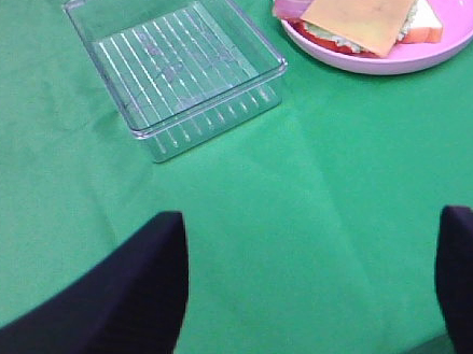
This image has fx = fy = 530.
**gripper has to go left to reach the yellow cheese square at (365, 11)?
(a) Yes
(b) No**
b

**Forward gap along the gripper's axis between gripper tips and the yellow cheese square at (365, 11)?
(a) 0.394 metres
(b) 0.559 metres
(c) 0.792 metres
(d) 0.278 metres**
a

